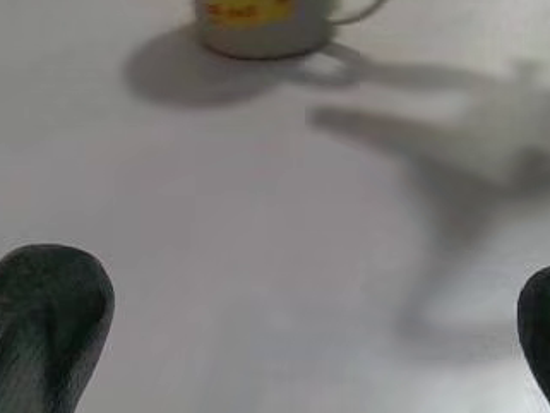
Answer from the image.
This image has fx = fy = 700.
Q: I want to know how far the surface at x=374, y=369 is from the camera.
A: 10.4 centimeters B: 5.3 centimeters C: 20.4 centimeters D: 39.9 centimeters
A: C: 20.4 centimeters
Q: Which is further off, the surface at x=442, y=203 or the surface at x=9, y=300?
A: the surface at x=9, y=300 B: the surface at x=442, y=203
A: B: the surface at x=442, y=203
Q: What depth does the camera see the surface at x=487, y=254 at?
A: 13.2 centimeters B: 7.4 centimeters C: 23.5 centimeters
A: C: 23.5 centimeters
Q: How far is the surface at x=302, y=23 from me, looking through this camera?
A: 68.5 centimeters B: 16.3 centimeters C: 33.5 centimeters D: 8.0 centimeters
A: C: 33.5 centimeters
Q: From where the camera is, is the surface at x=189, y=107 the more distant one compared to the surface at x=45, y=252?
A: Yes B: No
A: A: Yes
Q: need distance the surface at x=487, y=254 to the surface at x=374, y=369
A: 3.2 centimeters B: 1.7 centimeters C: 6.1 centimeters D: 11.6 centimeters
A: C: 6.1 centimeters
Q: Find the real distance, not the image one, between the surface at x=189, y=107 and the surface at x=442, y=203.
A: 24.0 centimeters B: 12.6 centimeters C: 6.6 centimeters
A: B: 12.6 centimeters
